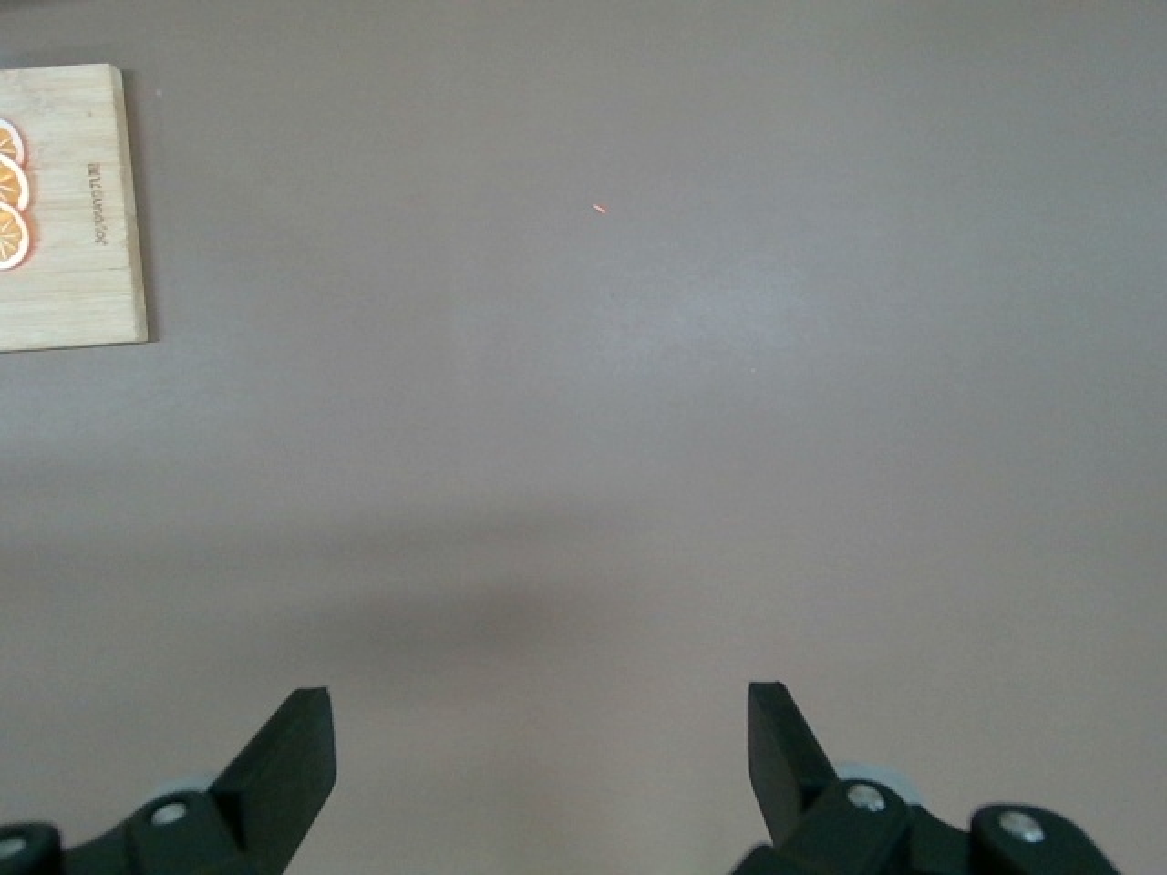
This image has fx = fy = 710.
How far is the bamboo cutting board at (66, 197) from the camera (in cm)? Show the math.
True span ~ 23.7 cm
Edge pixels: (59, 68), (74, 345)
Apparent span = sqrt((74 - 59)**2 + (345 - 68)**2) = 277 px
Depth = focal length * true span / apparent span = 710 * 23.7 / 277 = 60.7 cm
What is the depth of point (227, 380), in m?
0.636
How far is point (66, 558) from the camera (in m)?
0.652
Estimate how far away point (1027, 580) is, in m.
0.632
